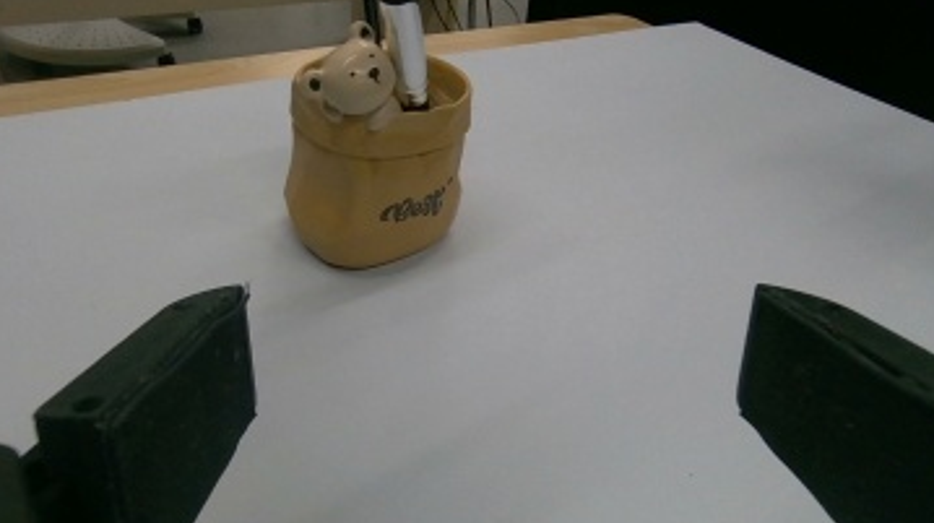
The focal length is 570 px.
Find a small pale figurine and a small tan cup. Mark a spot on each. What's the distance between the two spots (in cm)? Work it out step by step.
Small pale figurine: pixel (355, 76), depth ~ 20.0 cm
Small tan cup: pixel (373, 180), depth ~ 23.5 cm
Gap across the image ~ 3.1 cm
Depth gap = 23.5 - 20.0 = 3.5 cm
Distance = sqrt(gap across the image**2 + depth gap**2) = sqrt(3.1**2 + 3.5**2) = 4.7 cm
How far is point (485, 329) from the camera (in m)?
0.25
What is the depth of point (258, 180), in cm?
31.3
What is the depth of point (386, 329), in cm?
24.1
